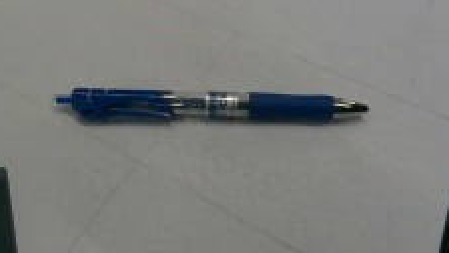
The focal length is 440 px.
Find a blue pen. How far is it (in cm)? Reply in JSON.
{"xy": [100, 102], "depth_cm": 21.0}
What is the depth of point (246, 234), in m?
0.183
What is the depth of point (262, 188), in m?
0.193
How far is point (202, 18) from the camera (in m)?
0.244
